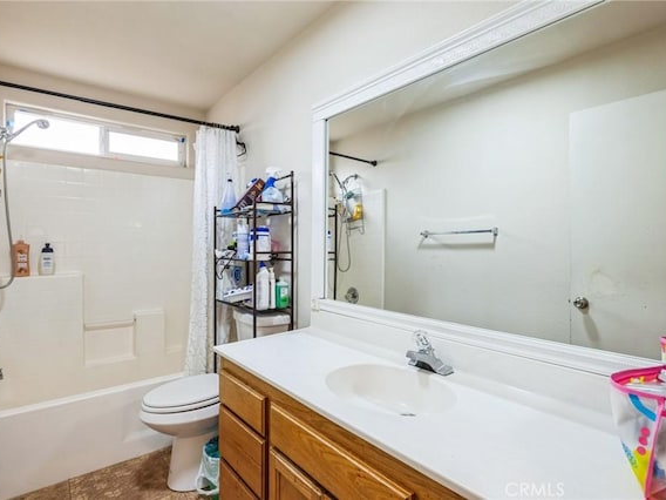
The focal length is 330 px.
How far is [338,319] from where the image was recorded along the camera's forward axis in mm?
1577

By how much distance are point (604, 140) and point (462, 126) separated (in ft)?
1.65

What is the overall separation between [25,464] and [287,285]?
1.70 meters

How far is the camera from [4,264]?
2.09 m

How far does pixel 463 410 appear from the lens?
2.95 feet

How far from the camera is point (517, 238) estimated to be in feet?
4.16

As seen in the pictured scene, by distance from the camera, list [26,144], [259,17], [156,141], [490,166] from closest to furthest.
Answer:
[490,166] → [259,17] → [26,144] → [156,141]

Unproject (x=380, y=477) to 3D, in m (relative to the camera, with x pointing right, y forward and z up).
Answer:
(0.11, 0.75, -0.51)

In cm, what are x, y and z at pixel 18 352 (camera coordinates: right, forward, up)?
(-207, 209, -67)

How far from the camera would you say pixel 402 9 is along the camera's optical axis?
4.32 feet

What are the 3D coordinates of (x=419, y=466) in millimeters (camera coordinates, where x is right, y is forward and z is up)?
(171, 665, -431)

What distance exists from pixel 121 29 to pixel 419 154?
5.73 ft

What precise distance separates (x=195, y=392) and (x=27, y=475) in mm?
996

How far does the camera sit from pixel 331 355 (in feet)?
4.38

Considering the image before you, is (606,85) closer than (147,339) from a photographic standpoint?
Yes

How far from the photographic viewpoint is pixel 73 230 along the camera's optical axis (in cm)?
232

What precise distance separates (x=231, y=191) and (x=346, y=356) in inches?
52.8

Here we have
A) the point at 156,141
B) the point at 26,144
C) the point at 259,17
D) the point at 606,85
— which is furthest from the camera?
the point at 156,141

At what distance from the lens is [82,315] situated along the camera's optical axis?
2310 mm

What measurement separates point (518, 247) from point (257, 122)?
173cm

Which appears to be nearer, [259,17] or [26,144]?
[259,17]

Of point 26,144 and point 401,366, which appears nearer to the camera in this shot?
point 401,366

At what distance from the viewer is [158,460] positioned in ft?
6.60
